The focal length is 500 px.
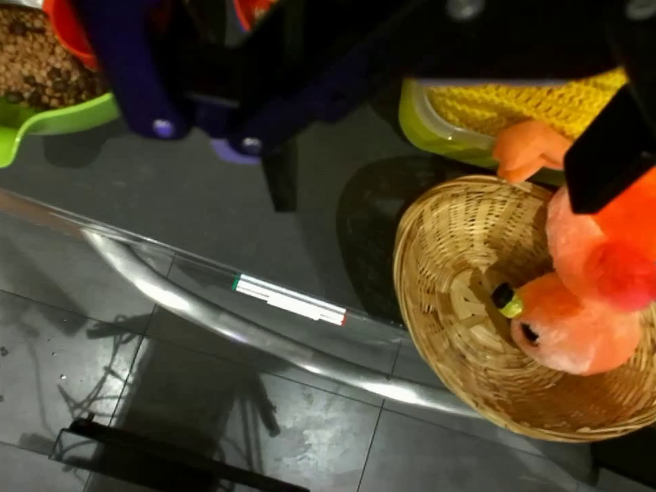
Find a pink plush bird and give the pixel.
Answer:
(585, 328)

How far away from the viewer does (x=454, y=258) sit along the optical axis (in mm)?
498

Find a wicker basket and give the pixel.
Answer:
[468, 341]

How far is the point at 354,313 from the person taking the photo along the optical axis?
0.495 m

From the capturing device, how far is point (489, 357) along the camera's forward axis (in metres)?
0.499

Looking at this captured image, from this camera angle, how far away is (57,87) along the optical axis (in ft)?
1.436

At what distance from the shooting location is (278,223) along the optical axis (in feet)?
1.614
